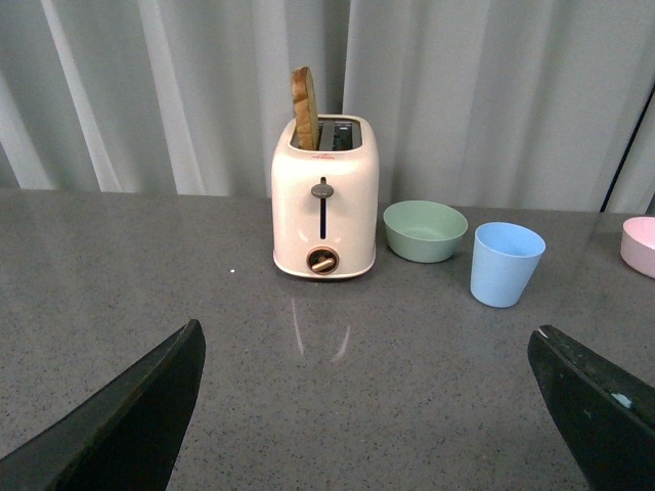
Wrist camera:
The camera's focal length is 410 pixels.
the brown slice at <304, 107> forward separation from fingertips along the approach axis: 43.3 cm
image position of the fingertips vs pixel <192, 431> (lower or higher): higher
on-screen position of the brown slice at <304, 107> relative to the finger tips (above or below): above
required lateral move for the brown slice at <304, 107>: left
